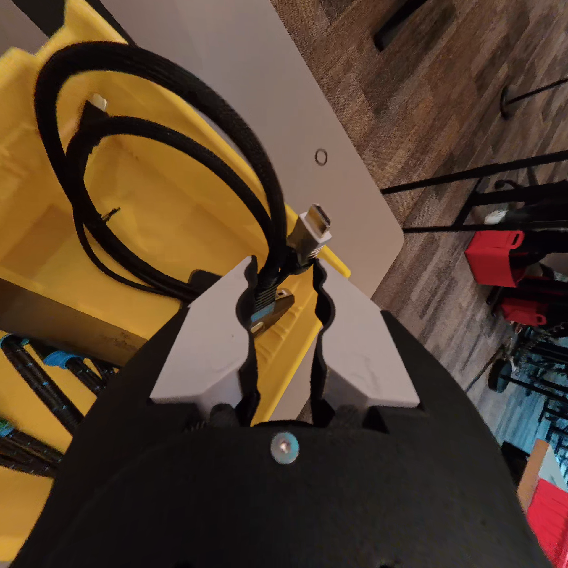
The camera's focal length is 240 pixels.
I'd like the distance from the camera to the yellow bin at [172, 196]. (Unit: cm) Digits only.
21.7
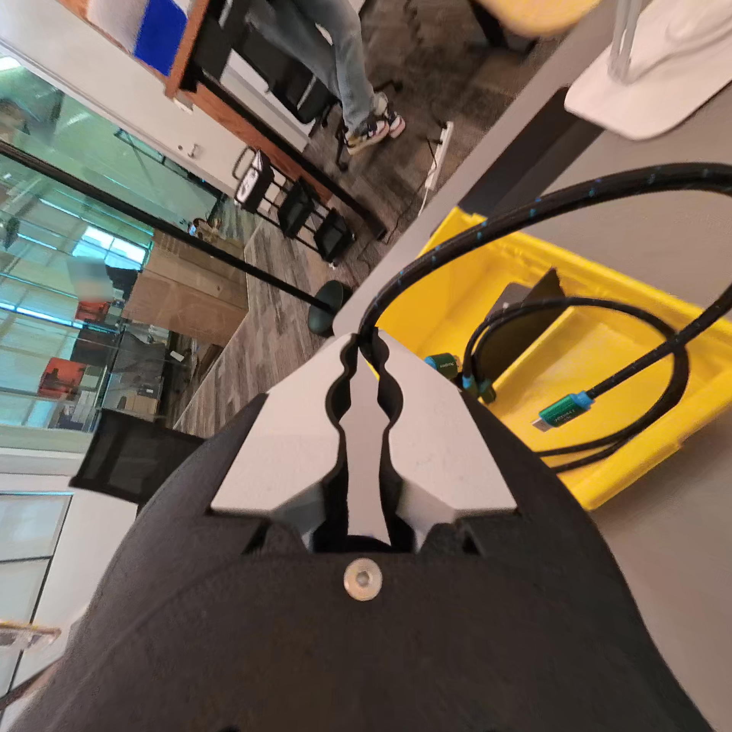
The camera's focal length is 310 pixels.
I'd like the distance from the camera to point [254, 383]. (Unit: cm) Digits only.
263.4
